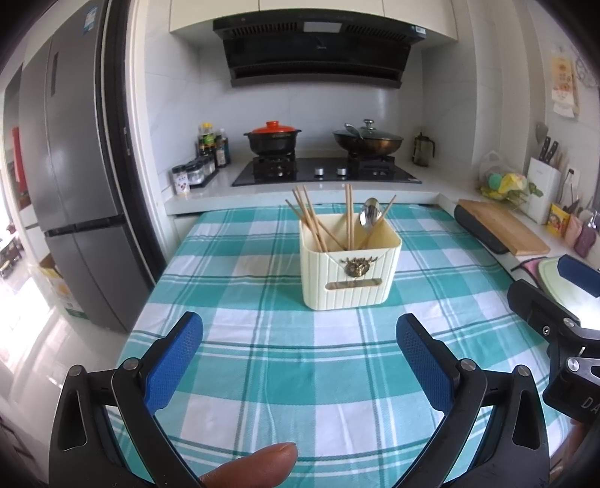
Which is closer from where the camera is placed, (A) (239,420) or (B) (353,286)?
(A) (239,420)

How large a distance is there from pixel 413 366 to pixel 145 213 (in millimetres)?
854

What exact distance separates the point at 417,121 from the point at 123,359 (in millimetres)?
1604

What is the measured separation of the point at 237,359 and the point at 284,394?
0.092m

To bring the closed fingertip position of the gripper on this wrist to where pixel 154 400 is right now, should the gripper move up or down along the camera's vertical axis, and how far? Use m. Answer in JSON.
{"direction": "down", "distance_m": 0.020}

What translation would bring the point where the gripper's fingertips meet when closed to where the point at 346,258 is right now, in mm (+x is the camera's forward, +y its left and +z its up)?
(206, -72, 21)

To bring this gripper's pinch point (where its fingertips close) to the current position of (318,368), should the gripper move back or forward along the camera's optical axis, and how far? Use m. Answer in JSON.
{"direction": "forward", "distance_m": 0.173}

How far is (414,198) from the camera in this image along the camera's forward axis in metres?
0.754

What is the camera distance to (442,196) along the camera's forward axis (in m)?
0.723

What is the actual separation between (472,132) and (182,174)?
1.202m

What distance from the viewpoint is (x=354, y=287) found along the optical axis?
37.1cm

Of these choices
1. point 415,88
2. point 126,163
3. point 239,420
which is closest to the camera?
point 239,420

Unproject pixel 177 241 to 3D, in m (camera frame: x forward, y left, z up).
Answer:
(0.830, 0.474, 0.028)

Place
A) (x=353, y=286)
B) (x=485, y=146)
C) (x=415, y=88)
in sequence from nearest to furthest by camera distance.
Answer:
(x=353, y=286), (x=485, y=146), (x=415, y=88)

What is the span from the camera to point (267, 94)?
40.47 inches

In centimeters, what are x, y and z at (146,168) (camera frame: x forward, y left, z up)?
(61.1, 49.5, 26.2)

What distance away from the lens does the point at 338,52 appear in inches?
30.82

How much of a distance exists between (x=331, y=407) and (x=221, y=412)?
149 mm

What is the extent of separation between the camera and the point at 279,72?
897mm

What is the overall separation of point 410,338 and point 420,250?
1.697 feet

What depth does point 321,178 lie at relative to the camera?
33.36 inches

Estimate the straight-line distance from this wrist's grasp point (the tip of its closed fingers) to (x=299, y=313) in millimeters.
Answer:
277

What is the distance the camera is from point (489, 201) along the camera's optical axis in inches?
26.92

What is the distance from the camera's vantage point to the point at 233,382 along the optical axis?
11.15 inches

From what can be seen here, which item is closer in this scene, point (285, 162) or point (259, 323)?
point (259, 323)

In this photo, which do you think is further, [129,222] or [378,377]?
[129,222]

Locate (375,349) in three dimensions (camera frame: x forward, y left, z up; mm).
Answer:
(323, -122, -157)
